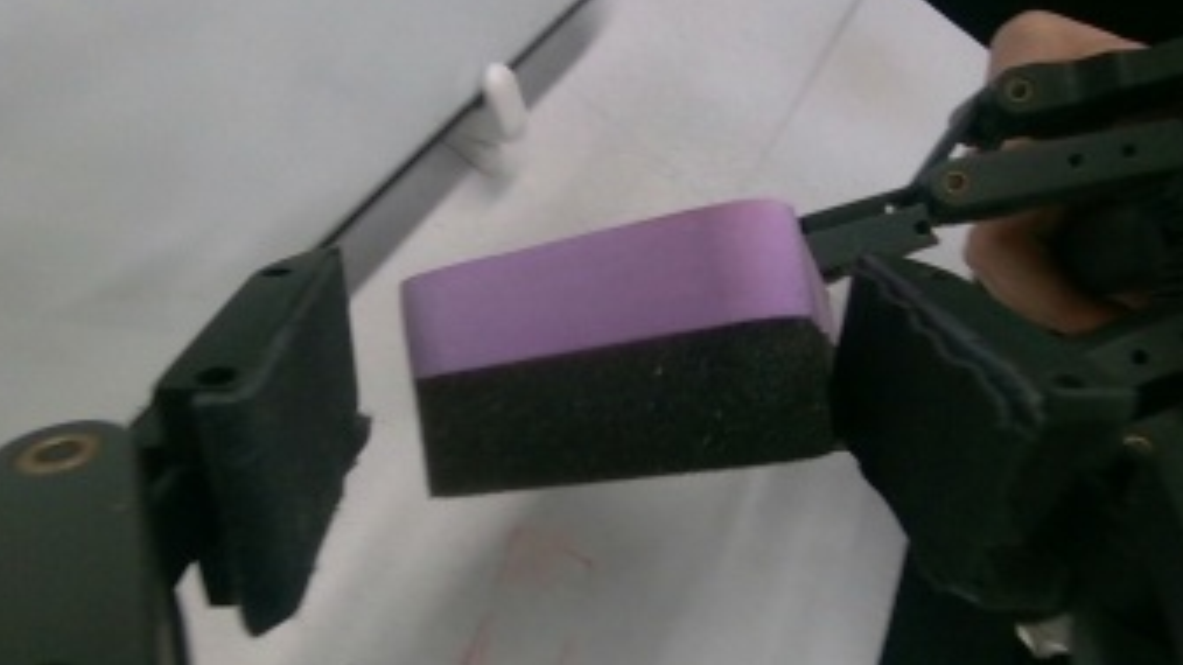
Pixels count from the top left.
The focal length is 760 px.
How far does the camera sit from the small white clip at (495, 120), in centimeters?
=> 22.8 centimeters
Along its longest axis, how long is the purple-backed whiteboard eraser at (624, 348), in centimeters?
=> 5.6 centimeters
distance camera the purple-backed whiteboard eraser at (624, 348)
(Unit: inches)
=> 4.0 inches
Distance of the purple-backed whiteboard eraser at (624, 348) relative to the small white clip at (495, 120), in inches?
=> 5.9 inches
